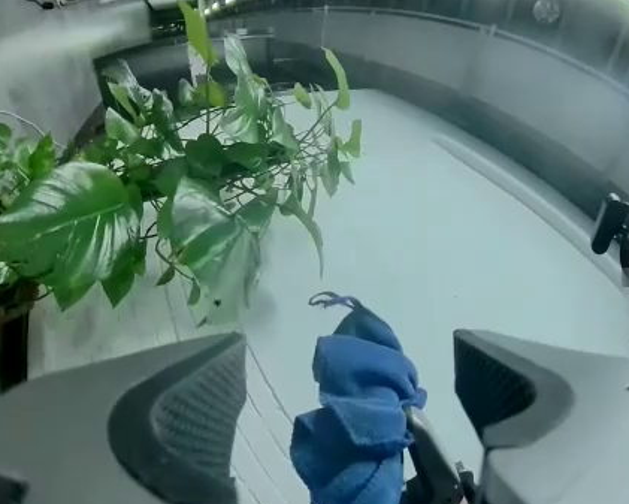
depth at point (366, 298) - 29.2 inches
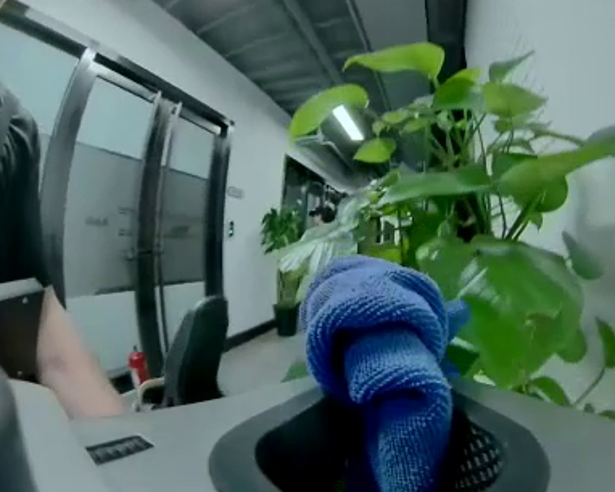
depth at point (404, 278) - 3.2 inches
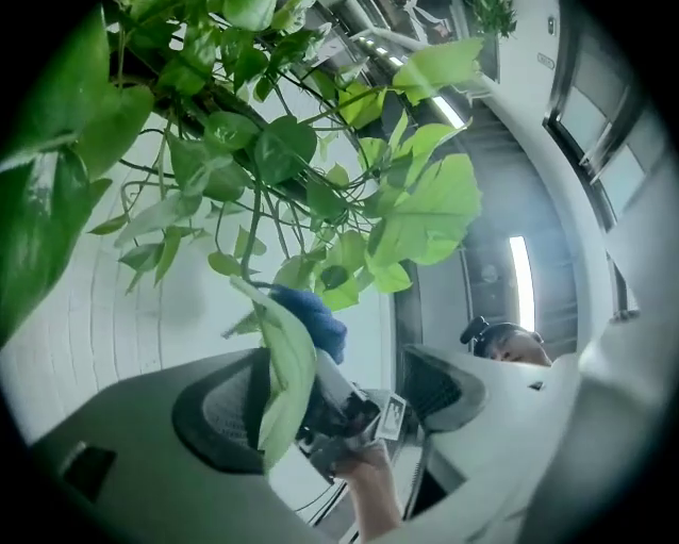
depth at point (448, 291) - 66.0 inches
